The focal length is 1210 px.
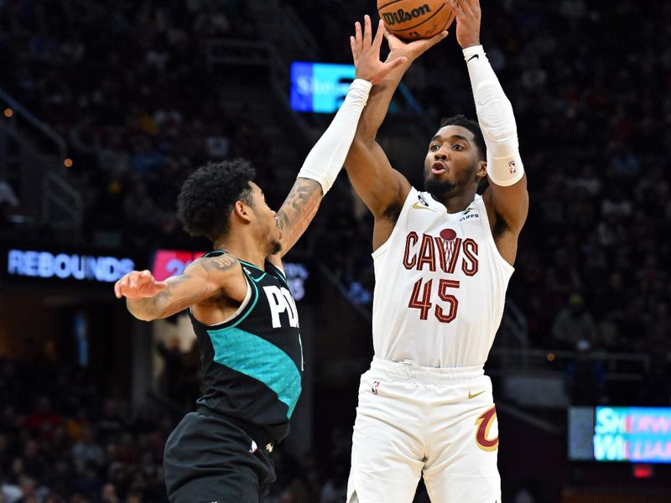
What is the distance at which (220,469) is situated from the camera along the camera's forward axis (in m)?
4.61

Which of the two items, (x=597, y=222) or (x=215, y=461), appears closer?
(x=215, y=461)

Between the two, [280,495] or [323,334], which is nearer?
[280,495]

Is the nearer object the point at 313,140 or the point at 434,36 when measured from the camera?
the point at 434,36

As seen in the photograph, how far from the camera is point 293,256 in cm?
1667

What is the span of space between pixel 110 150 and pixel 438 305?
12.3 meters

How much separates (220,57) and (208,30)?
505mm

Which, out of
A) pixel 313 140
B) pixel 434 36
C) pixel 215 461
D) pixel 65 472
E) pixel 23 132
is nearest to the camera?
pixel 215 461

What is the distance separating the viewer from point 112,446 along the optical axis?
14.7 metres

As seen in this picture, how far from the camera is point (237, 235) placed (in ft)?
16.3

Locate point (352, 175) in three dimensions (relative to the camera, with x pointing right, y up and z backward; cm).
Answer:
(8, 36, -573)

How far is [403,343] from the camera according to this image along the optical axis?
541 cm

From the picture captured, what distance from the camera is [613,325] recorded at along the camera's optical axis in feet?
58.2

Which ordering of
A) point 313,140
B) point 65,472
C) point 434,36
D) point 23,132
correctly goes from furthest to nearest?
point 313,140 > point 23,132 > point 65,472 > point 434,36

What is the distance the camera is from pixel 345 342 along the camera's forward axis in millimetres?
18469

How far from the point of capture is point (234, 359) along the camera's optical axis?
4750mm

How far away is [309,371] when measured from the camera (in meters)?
18.3

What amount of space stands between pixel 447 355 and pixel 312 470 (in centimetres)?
1092

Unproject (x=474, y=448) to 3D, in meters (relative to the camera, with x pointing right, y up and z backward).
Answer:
(0.61, -0.86, -5.30)

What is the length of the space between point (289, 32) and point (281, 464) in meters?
8.84

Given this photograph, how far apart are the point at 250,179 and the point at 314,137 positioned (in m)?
15.5

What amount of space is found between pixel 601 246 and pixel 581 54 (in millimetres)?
4898

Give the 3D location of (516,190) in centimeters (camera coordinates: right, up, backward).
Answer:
(83, 28, -554)
